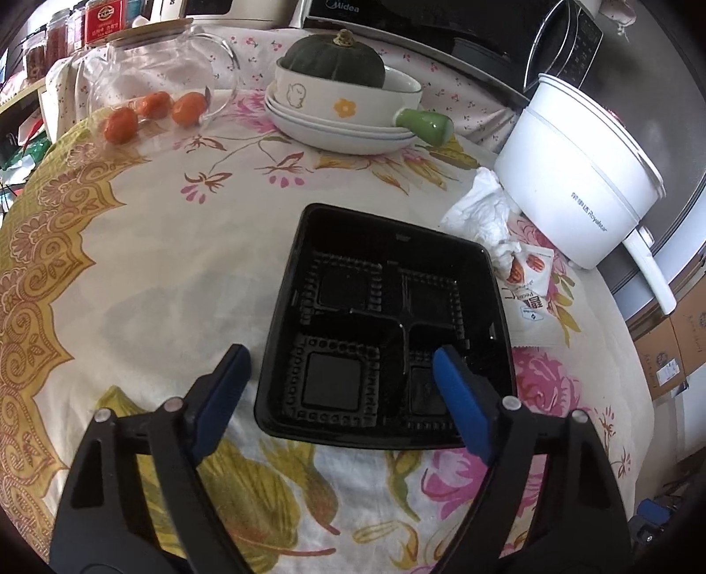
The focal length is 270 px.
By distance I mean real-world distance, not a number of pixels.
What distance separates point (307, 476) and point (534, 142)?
0.361 metres

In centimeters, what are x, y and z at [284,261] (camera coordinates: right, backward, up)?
(-3.2, -15.4, 1.0)

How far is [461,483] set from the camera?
10.0cm

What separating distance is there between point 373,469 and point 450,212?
15.7 cm

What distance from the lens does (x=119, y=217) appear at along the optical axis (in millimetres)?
139

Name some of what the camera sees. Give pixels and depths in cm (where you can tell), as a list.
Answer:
- snack packet (532, 287): 17.2 cm
- black microwave (397, 17)
- red tin (103, 19)

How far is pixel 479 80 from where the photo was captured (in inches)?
11.80

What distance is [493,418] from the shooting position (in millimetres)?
63

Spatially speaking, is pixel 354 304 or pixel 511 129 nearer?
pixel 354 304

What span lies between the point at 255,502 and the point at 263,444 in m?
0.028

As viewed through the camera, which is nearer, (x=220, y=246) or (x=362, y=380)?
(x=362, y=380)

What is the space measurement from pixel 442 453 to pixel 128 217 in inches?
9.41

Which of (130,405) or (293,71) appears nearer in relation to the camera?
(130,405)

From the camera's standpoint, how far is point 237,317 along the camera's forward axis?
0.418 feet

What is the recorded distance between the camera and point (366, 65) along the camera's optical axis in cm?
18.6

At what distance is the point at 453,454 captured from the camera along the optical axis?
11.0cm

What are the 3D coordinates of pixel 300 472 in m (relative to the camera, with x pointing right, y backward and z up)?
(-0.017, -0.093, -0.083)

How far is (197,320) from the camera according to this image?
0.120 m
